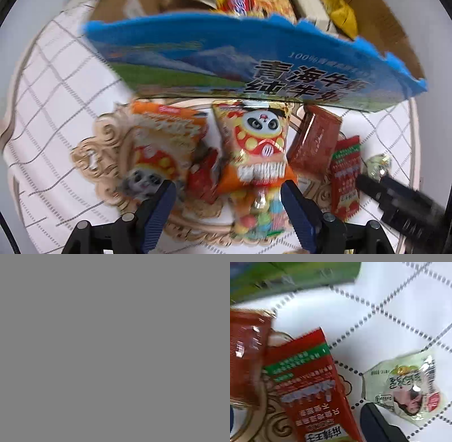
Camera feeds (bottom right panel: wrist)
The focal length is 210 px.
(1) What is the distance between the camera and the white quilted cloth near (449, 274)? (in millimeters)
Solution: Close to 172 millimeters.
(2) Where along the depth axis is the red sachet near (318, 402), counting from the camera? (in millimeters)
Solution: 169 millimeters from the camera.
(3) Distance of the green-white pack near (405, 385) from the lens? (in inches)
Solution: Roughly 6.8 inches from the viewpoint.
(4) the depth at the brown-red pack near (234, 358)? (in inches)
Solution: The brown-red pack near (234, 358) sits about 6.5 inches away.
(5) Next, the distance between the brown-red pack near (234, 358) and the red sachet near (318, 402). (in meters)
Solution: They're about 0.084 meters apart.
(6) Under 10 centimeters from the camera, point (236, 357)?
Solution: no
